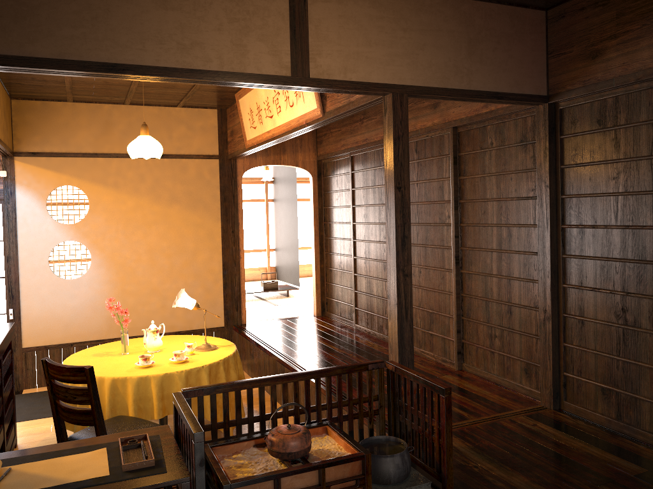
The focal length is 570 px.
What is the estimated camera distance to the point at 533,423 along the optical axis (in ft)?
11.4

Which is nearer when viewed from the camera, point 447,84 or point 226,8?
point 226,8

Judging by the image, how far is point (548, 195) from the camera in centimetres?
367

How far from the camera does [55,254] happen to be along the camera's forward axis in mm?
15798

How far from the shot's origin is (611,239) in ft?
10.9

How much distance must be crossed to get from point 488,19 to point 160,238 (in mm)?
4398

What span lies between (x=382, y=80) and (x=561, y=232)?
156 cm

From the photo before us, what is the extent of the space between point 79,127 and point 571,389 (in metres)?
5.35

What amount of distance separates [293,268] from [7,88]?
237 inches

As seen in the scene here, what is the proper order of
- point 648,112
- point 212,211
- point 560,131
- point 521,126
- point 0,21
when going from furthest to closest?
point 212,211 → point 521,126 → point 560,131 → point 648,112 → point 0,21

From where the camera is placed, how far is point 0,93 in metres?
5.11

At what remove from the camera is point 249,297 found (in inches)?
360

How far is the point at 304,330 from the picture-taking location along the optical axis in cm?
640

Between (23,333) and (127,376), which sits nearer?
(127,376)

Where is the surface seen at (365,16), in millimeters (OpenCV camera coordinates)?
(213, -1172, 3122)

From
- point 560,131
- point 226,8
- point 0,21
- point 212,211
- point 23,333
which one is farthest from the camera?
point 212,211

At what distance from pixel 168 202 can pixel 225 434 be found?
4131 millimetres

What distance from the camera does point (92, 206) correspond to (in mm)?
6171

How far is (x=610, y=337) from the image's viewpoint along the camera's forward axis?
3.36 metres

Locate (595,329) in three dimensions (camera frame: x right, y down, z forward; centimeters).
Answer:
(165, 62, 346)

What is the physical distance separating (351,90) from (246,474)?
1990 millimetres

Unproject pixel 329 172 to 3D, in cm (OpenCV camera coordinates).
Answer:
(4, -69, 705)

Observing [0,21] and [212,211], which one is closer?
[0,21]
